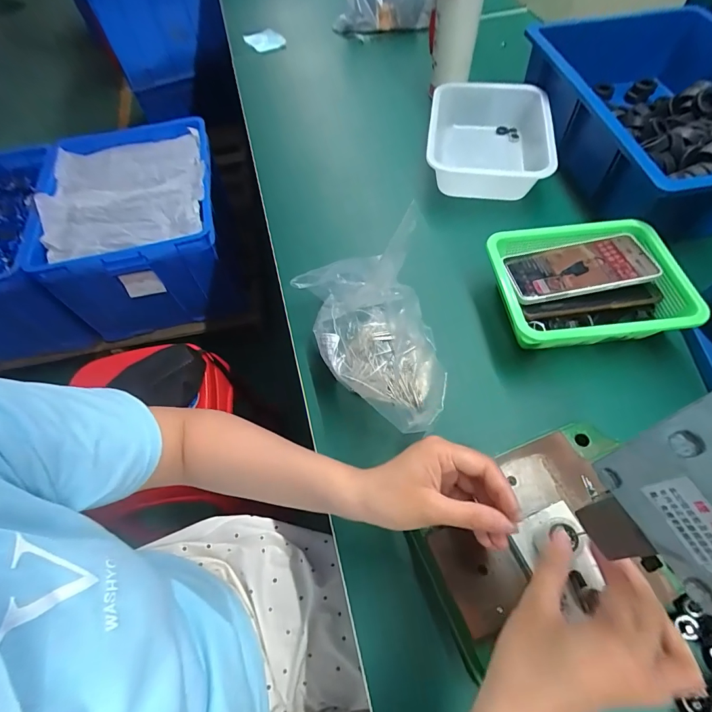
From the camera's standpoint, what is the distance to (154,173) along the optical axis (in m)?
1.204

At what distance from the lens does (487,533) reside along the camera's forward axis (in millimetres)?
296

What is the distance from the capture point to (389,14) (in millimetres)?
909

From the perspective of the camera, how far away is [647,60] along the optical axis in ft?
2.300

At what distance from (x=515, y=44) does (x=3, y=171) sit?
1.538 metres

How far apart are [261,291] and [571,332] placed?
4.127 ft

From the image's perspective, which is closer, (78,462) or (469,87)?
(78,462)

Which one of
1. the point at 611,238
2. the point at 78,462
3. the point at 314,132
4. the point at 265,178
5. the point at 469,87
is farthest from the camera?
the point at 265,178

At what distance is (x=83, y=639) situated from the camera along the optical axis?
0.218m

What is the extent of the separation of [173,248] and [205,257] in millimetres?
88

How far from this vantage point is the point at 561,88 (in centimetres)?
62.7

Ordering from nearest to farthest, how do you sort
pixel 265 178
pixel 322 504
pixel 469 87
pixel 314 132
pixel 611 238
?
pixel 322 504, pixel 611 238, pixel 469 87, pixel 314 132, pixel 265 178

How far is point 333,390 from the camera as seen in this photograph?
18.26 inches

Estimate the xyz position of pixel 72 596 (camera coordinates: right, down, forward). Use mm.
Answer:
(-157, 134, 218)

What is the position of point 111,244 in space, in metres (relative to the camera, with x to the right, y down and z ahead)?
(-0.649, -0.296, 1.047)

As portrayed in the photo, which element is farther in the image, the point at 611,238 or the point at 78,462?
the point at 611,238

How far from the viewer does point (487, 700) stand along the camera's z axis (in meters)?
0.236

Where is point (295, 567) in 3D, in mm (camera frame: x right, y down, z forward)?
(-76, 263, 489)

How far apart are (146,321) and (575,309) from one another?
1.215 meters

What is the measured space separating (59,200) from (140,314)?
385 millimetres

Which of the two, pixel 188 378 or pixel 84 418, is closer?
pixel 84 418

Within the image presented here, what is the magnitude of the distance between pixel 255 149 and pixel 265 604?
120.2 cm

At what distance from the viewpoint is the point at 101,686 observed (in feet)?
0.718
